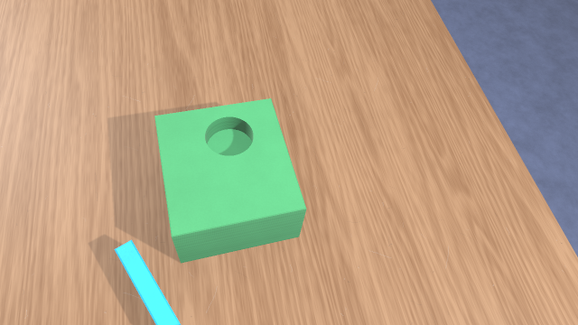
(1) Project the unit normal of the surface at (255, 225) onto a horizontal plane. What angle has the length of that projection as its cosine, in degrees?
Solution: 0
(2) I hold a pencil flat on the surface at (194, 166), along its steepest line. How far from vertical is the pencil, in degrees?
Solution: 90
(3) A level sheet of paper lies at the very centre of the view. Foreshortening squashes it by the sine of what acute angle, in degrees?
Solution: 57
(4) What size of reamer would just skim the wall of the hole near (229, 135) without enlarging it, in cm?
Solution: 3
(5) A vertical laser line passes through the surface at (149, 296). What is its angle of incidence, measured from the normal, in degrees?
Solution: 0
